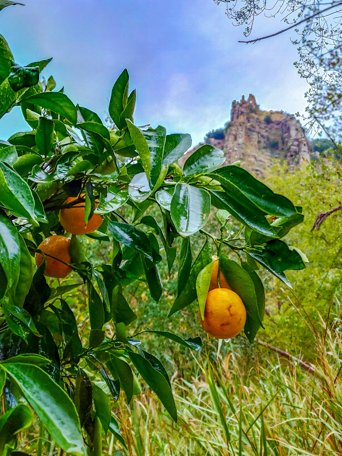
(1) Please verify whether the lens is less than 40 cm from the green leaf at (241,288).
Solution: No.
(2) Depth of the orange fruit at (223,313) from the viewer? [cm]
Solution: 56.0 cm.
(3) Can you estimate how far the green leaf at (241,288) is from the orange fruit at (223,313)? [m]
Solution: 0.040 m.
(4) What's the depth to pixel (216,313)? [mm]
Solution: 566 mm.
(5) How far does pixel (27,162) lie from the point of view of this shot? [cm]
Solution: 51.5 cm.
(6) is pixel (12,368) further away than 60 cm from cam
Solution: No.
